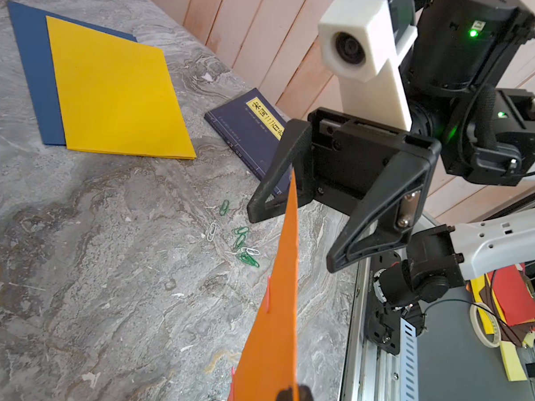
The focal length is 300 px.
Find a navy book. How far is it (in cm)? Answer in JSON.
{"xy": [246, 121], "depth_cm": 50.4}
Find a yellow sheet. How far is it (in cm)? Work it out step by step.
Position in the image: (120, 110)
Edges: (58, 96), (170, 79)
Span in pixels = sqrt((170 - 58)**2 + (96 - 79)**2) = 113 px
True span ~ 15.3 cm
Depth = focal length * true span / span in pixels = 300 * 15.3 / 113 = 40.6 cm
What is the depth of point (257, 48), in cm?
60.2
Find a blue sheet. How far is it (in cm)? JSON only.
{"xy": [28, 20], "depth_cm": 37.6}
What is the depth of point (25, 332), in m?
0.245
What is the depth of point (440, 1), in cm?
19.2
